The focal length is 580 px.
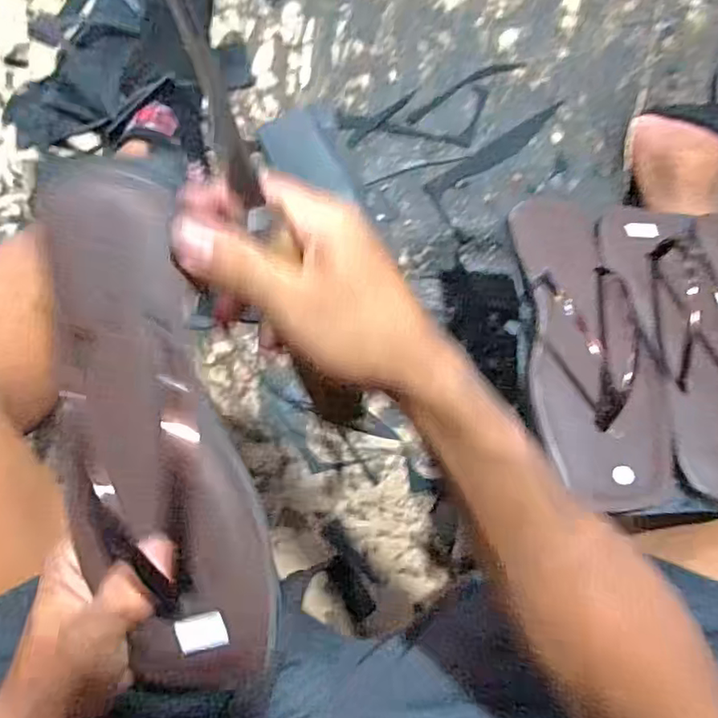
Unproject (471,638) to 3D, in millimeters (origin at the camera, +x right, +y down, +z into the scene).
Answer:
(85, 211, 438)

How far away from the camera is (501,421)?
27.3 centimetres

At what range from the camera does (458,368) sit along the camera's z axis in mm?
272

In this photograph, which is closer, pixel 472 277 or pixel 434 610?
pixel 434 610

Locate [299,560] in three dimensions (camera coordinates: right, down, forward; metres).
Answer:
(-0.061, 0.205, 0.587)

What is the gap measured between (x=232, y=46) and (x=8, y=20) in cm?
24.3

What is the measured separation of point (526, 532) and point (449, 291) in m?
0.373

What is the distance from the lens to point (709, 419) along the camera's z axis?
404 millimetres

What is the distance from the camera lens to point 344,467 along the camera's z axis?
60.1cm

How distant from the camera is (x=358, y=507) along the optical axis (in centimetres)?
59.9

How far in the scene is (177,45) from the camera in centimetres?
61.6

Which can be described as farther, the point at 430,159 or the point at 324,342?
the point at 430,159

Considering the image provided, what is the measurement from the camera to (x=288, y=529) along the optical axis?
1.933ft

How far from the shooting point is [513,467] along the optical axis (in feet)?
0.893

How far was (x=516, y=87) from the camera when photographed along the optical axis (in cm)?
63.7

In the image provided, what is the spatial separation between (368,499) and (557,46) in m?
0.533

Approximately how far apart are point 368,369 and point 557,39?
0.554 meters

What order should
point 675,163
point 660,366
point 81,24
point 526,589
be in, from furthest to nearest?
point 81,24 > point 675,163 > point 660,366 > point 526,589

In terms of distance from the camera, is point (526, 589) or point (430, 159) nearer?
point (526, 589)

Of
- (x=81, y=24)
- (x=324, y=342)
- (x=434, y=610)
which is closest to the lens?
(x=324, y=342)

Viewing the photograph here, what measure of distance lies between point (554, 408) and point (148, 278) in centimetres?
27.2

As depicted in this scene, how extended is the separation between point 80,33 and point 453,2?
15.95 inches

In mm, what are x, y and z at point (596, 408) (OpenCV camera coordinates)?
(160, 33, 388)
